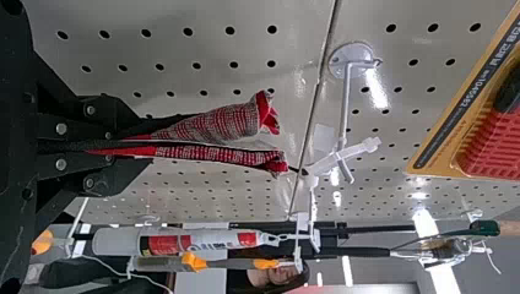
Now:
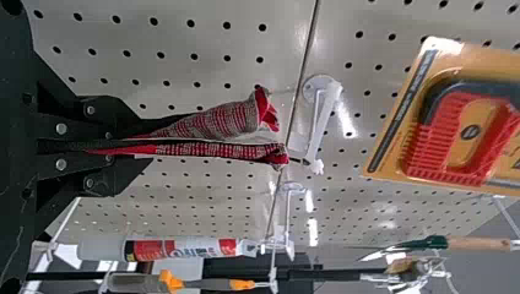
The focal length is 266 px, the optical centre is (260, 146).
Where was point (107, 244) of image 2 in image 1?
[121, 239]
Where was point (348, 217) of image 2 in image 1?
[379, 195]
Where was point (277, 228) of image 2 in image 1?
[301, 217]
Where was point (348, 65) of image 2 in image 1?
[391, 28]
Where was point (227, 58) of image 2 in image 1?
[230, 29]
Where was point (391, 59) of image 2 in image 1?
[452, 17]
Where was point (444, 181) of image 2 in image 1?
[516, 179]
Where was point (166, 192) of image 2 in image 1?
[180, 179]
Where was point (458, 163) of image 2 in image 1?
out of view
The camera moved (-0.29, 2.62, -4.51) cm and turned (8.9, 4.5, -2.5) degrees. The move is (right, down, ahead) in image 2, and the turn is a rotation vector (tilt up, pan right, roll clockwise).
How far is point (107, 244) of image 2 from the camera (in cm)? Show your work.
Match in image 1: (121, 239)
Lens distortion: small
Without the rotation = (121, 239) rotated by (-8.9, -4.5, 2.5) degrees = (76, 287)
Disparity in y = 287 - 244 = 43 px
Pixels from centre = 287 - 146 = 141 px
Depth = (focal length * move down - pixels from centre * move ahead) / disparity = (266 * 2.62 - 141 * (-4.51)) / 43 = (696.92 - (-635.91)) / 43 = 1332.83 / 43 = 31.0 cm
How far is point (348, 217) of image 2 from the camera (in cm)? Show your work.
Match in image 1: (379, 195)
Lens distortion: small
Without the rotation = (379, 195) rotated by (-8.9, -4.5, 2.5) degrees = (356, 242)
Disparity in y = 242 - 217 = 25 px
Pixels from centre = 242 - 146 = 96 px
Depth = (focal length * move down - pixels from centre * move ahead) / disparity = (266 * 2.62 - 96 * (-4.51)) / 25 = (696.92 - (-432.96)) / 25 = 1129.88 / 25 = 45.2 cm
